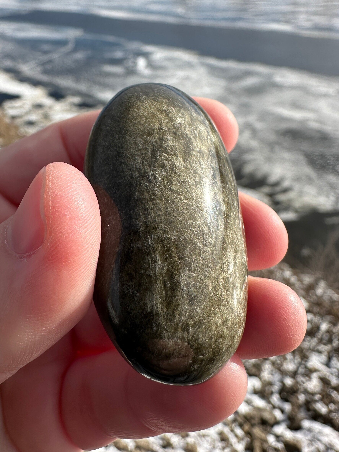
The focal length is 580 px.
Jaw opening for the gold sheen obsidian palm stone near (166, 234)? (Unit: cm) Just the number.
2.8
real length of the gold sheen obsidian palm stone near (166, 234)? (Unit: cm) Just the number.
6.1
